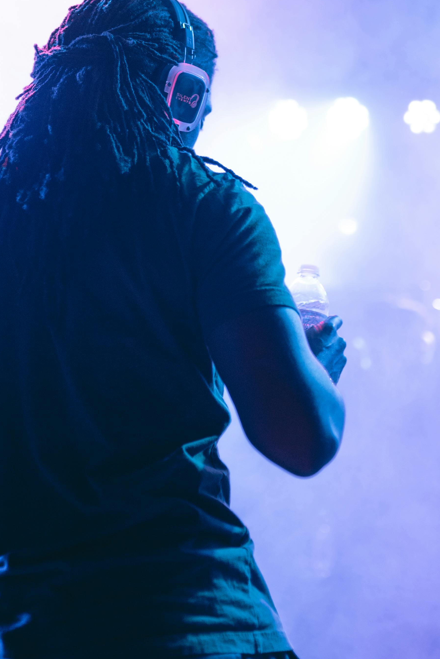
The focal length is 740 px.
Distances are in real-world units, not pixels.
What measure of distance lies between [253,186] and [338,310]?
375 centimetres

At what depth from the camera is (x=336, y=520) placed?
3.54 meters

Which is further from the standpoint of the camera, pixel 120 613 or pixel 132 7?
pixel 132 7

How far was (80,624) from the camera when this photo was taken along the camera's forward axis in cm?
91

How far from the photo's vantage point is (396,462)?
11.9 feet

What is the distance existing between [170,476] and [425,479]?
2.85 metres

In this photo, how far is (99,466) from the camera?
953 millimetres

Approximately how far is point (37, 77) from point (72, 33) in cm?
10

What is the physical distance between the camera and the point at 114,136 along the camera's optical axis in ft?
3.60

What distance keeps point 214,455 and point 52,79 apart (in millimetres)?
654

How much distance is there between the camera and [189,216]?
101cm

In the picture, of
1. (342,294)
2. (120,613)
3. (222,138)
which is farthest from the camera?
(222,138)

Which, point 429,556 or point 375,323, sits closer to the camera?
point 429,556

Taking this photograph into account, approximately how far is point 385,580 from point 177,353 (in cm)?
272

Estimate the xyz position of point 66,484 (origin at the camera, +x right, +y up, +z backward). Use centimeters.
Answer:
(-19, -19, -96)

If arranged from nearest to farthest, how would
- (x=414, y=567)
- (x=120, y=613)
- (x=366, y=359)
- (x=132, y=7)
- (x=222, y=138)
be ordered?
(x=120, y=613) → (x=132, y=7) → (x=414, y=567) → (x=366, y=359) → (x=222, y=138)

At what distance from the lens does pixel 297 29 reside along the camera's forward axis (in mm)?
4959

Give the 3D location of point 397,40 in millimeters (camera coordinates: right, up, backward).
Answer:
(1278, 2084, -5115)

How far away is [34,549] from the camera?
96cm

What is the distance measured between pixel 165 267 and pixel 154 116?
29 centimetres

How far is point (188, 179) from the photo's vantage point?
3.42 ft

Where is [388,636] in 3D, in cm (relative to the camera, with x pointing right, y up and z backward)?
(67, -121, -330)

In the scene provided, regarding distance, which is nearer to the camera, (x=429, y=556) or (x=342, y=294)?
(x=429, y=556)
